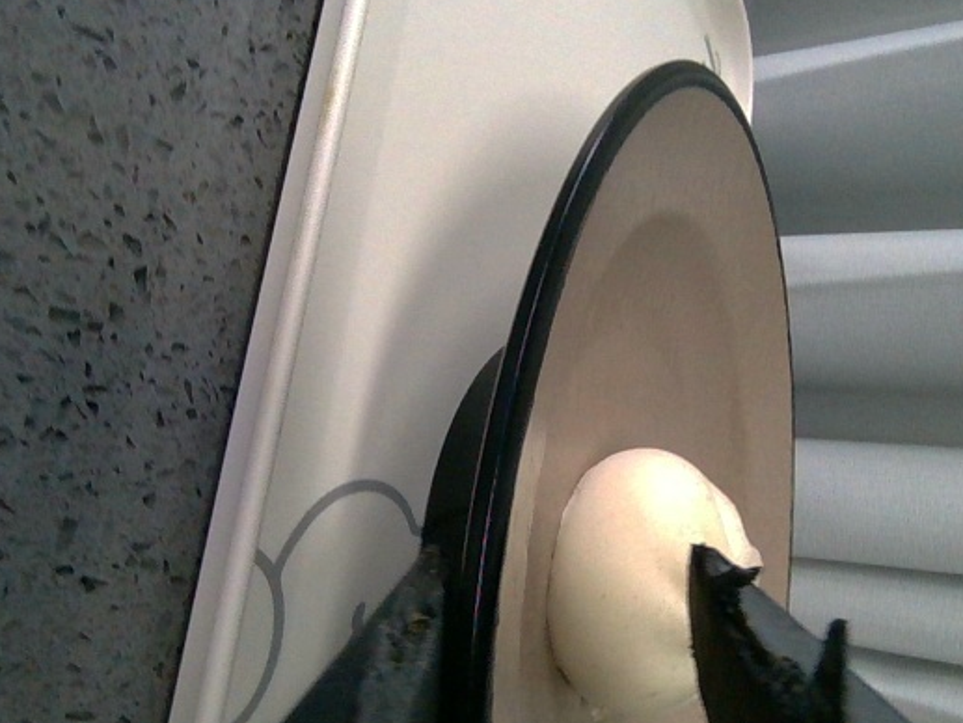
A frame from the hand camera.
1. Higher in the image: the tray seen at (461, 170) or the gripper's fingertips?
The tray seen at (461, 170)
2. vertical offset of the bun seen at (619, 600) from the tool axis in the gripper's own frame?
36 mm down
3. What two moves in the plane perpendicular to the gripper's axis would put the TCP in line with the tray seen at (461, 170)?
17 mm left and 31 mm up
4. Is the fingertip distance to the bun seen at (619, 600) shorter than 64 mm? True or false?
True
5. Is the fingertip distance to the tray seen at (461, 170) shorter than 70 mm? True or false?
False
